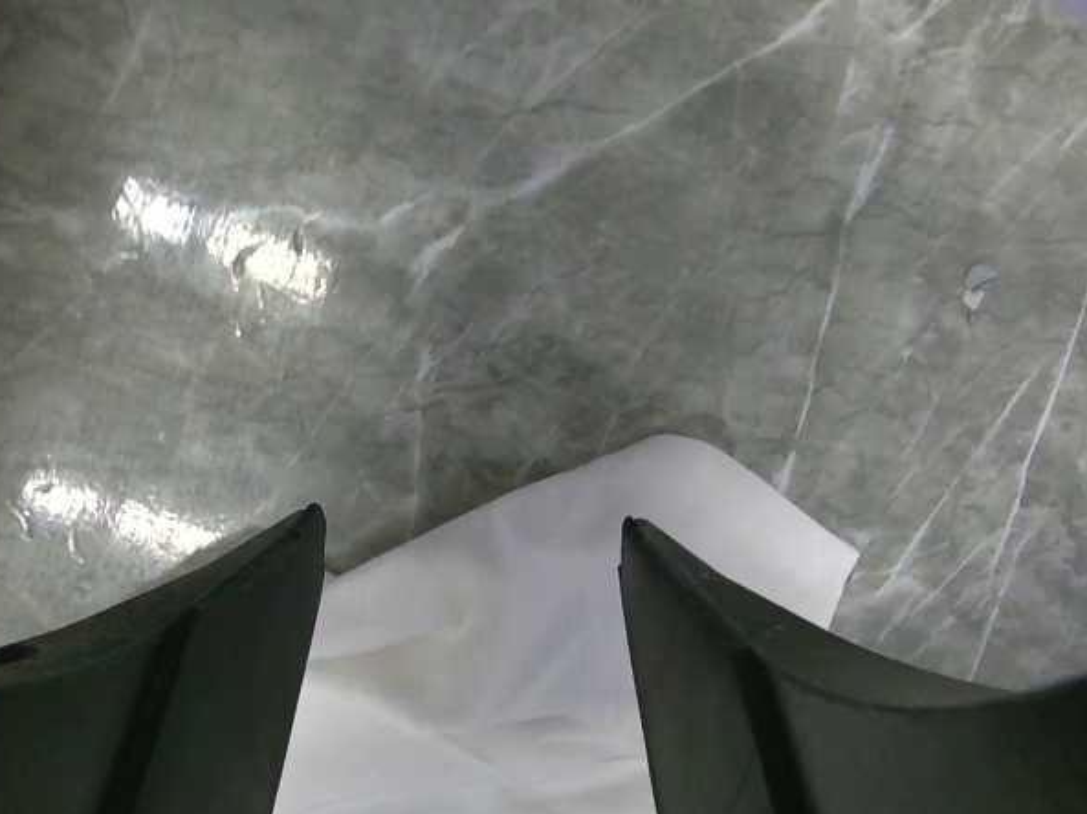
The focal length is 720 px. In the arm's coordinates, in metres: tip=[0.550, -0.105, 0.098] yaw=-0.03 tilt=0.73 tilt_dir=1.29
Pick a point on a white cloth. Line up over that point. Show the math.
White cloth: pixel (468, 743)
Where the gripper would land: (427, 456)
Offset right in the picture ~ 0.014 m
Offset up in the picture ~ -0.103 m
Picture right, in the arm's axes = (cos(yaw), sin(yaw)) = (cos(-0.03), sin(-0.03)) = (1.000, -0.030)
Picture up, in the arm's axes = (-sin(yaw), cos(yaw)) = (0.030, 1.000)
Move = offset right * picture right + offset up * picture up = 0.014 * (1.000, -0.030) + (-0.103) * (0.030, 1.000) = (0.011, -0.103) m
Target = tip + move = (0.550, -0.105) + (0.011, -0.103) = (0.561, -0.208) m
Length of the move = sqrt(0.011**2 + (-0.103)**2) = 0.104 m
Lined up before moving (within 0.02 m)? 0.104 >= 0.02, so no
